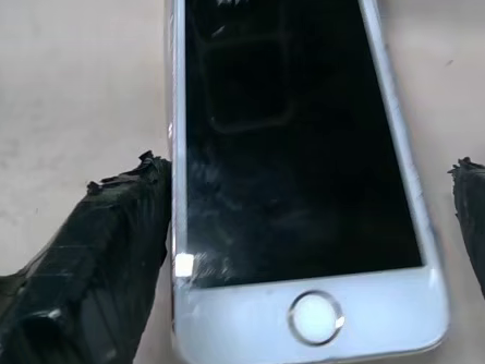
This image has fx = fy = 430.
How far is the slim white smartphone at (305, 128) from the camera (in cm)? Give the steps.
Physical size ≈ 5.6 cm
Edges: (171, 147), (402, 116)
Apparent size = √((402 - 171)² + (147 - 116)²) = 233 px
Distance = focal length × physical size / apparent size = 430 × 5.6 / 233 = 10.3 cm
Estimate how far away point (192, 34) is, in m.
0.11
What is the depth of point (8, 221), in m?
0.10
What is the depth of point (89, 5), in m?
0.12
